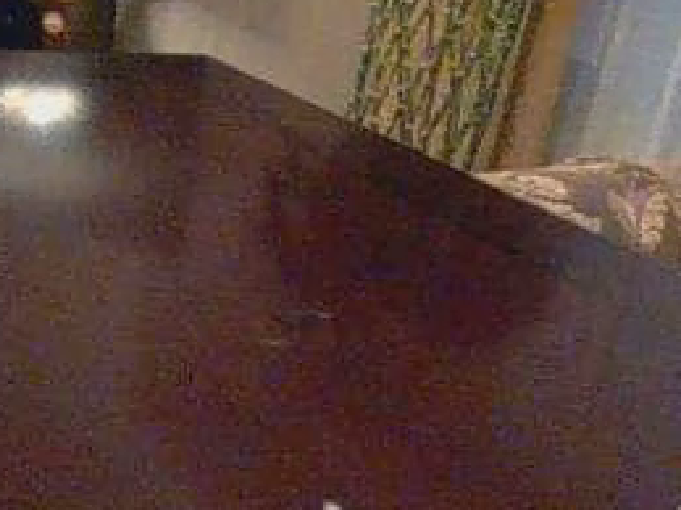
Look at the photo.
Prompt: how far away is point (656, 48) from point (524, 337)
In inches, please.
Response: about 93.6 inches

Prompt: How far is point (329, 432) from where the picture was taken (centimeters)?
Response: about 31.0 centimeters

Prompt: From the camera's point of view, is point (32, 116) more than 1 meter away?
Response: no

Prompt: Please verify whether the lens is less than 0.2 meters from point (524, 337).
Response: no

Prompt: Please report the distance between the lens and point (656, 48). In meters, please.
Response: about 2.607 meters

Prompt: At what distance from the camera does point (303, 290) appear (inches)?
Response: about 16.1 inches

